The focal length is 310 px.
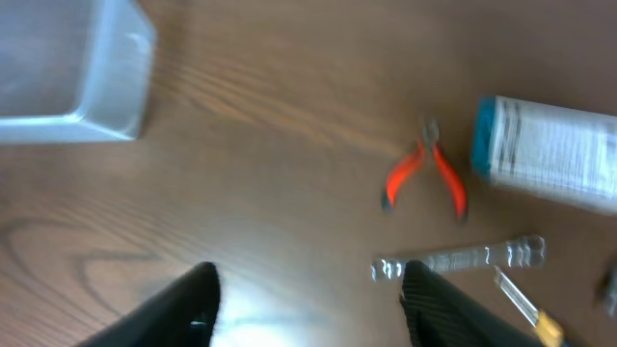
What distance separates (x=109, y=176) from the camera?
1.248ft

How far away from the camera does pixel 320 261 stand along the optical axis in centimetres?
33.1

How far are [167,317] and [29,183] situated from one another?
0.46m

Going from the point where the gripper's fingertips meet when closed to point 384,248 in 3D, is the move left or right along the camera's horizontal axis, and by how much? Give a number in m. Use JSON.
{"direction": "right", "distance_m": 0.082}

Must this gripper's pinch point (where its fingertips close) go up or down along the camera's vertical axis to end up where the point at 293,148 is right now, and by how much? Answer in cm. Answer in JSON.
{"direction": "up", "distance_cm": 6.2}

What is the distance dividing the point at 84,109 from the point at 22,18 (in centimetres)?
30.6

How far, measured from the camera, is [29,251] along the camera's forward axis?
37.2 cm

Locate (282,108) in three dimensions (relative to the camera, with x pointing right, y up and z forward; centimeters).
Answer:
(-2.7, 7.6, 37.3)

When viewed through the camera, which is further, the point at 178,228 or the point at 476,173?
the point at 178,228

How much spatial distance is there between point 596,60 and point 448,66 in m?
0.15

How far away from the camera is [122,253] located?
35.8cm

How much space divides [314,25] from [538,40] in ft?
0.85

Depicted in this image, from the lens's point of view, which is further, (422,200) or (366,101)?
(366,101)

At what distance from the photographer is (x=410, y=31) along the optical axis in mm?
373

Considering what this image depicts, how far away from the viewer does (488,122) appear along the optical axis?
322mm

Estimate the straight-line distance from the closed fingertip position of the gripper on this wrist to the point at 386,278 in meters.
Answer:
0.25

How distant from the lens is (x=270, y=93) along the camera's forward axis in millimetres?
379

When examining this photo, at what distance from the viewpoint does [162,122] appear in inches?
15.27

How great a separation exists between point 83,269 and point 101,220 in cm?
5.9

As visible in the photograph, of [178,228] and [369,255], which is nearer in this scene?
[369,255]

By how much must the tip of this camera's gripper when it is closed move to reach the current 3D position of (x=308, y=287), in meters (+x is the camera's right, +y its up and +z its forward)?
(0.004, -0.086, 0.232)

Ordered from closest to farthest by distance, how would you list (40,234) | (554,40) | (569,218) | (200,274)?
(200,274)
(569,218)
(554,40)
(40,234)

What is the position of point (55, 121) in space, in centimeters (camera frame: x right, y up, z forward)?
(-23.5, 4.7, 29.1)

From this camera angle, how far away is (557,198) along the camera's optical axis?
316mm

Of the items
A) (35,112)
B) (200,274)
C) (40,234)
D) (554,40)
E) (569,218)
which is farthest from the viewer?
(35,112)

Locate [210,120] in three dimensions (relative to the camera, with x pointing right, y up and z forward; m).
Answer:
(-0.116, 0.062, 0.380)

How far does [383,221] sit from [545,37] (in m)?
0.28
